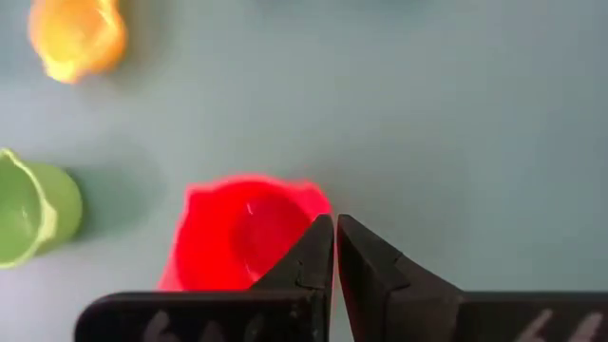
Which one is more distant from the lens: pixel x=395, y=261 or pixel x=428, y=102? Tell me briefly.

Of pixel x=395, y=261 and pixel x=428, y=102, the more remote from the camera is pixel x=428, y=102.

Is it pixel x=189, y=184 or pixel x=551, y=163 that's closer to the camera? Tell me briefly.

Of pixel x=189, y=184 and pixel x=551, y=163, the camera is closer to pixel x=551, y=163.

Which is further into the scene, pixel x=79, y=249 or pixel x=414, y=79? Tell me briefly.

Of the pair pixel x=79, y=249 and pixel x=414, y=79, the one farther out is pixel x=79, y=249.

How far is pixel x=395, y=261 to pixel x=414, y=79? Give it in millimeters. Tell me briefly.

Straight-line distance, pixel x=395, y=261 to pixel x=414, y=79: 124 millimeters.

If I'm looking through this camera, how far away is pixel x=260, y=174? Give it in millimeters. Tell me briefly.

Looking through the camera, pixel x=260, y=174 is about 180 millimeters away.

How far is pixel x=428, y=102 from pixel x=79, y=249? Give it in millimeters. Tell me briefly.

The 3D distance between pixel x=428, y=102 and pixel x=79, y=249 comes to 237 millimeters.

